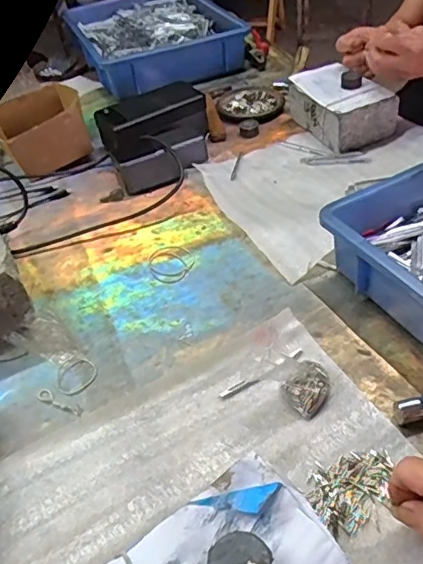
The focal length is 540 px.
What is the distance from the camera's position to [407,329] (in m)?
0.50

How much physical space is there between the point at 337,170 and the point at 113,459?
1.567ft

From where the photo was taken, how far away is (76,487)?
0.42 meters

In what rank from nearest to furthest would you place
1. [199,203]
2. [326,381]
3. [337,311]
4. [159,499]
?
[159,499] < [326,381] < [337,311] < [199,203]

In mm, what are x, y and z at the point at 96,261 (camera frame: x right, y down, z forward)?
(-135, -25, 640)

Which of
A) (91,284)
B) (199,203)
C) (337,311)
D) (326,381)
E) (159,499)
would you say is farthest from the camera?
(199,203)

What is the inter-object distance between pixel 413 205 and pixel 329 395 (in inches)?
10.10

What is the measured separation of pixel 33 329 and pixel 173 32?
714mm

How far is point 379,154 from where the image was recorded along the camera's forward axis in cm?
73.4

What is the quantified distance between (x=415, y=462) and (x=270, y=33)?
2.19m

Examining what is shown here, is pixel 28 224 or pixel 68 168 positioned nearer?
pixel 28 224

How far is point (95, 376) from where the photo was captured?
0.52 metres

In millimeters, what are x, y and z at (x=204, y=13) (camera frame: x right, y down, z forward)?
(-13, -530, 1073)

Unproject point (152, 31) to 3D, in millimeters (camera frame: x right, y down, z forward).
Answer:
(-114, -492, 1071)

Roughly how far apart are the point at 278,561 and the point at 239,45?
0.85m

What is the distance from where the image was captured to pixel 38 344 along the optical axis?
1.773 ft

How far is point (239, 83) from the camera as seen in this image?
0.94 meters

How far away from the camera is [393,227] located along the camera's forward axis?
22.75 inches

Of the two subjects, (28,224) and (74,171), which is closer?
(28,224)

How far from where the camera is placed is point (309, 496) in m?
0.40

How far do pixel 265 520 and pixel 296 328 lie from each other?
207 mm

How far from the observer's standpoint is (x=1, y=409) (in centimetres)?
50.2
